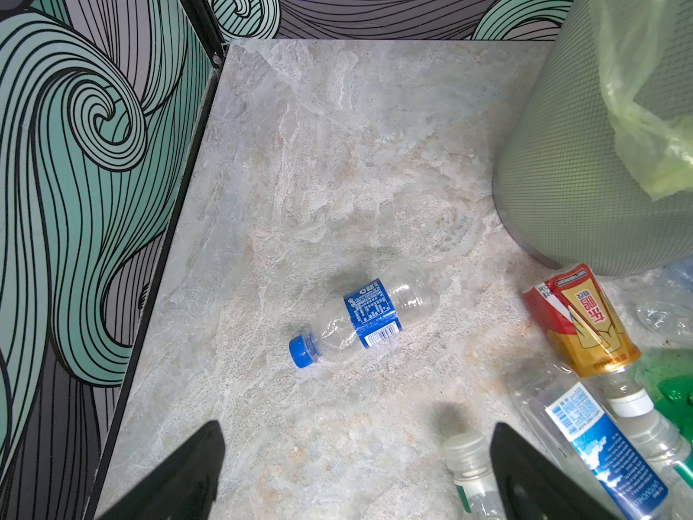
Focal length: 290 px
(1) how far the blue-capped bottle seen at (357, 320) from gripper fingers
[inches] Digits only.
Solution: 7.3
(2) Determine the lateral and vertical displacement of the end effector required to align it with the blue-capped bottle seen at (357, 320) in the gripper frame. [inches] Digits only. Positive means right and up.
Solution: 0.2, -3.2
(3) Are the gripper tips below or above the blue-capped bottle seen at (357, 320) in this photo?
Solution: below
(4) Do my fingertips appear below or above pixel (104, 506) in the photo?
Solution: above
